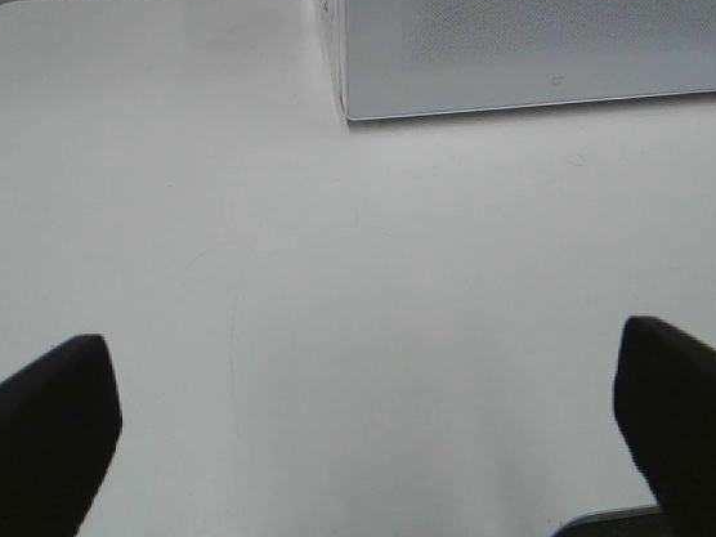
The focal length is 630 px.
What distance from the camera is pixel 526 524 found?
0.341 m

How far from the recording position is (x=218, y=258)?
0.454 meters

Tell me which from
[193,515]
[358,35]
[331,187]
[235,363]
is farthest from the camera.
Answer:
[331,187]

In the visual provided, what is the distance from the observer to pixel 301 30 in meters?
0.628

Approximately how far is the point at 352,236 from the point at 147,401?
0.578ft

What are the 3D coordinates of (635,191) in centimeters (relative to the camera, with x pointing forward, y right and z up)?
(48.4, 21.2, 5.9)

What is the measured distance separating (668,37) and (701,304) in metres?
0.216

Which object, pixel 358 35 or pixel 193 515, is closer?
pixel 193 515

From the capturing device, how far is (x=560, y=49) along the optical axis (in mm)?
487

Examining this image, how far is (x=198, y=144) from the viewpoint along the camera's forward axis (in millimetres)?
527

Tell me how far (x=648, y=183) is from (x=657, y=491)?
0.428 metres

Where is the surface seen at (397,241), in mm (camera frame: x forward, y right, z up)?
(459, 29, 20)

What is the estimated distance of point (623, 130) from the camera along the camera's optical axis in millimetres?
526

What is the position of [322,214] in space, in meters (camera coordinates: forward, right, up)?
(0.478, -0.027, 0.041)

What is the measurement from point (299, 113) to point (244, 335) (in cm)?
22.4

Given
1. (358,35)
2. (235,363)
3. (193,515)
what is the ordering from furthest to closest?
1. (358,35)
2. (235,363)
3. (193,515)

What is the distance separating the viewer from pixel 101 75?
1.930ft

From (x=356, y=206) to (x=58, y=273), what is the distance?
0.215 m

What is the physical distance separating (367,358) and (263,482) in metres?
0.095

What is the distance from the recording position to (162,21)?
64.3 centimetres

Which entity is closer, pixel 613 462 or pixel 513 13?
pixel 613 462

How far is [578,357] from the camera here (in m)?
0.399

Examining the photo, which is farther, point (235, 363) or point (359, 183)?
point (359, 183)
